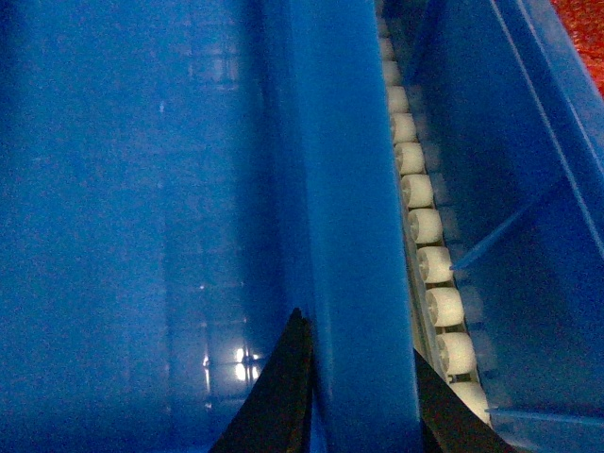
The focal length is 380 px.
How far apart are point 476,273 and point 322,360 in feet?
0.74

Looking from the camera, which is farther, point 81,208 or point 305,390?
point 81,208

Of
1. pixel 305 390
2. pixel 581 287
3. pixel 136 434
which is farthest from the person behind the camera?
pixel 136 434

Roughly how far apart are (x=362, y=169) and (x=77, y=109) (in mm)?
237

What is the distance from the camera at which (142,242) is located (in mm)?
218

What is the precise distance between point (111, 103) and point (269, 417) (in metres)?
0.24

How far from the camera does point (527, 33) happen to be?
17.3 cm

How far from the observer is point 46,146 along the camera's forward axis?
23.0 cm

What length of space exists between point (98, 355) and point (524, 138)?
0.25 metres

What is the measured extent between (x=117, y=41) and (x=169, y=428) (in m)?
0.24

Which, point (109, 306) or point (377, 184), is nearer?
point (377, 184)

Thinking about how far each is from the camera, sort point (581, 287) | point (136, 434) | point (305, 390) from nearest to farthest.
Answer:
point (305, 390)
point (581, 287)
point (136, 434)

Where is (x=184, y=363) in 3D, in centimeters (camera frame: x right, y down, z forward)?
(-6.8, 7.1, 20.6)

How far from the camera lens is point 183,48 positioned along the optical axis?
0.820 ft

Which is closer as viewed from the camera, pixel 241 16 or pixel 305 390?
pixel 305 390

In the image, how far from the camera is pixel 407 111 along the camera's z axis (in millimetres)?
367

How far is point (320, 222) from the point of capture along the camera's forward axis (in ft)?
0.22

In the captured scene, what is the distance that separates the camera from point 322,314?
68 mm

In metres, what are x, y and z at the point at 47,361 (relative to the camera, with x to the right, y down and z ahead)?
(-0.143, 0.070, 0.204)

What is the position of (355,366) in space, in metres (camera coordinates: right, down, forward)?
(0.008, 0.023, 0.066)

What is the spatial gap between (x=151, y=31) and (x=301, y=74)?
23.5 cm

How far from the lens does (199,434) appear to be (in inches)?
7.86

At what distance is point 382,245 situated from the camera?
67 millimetres
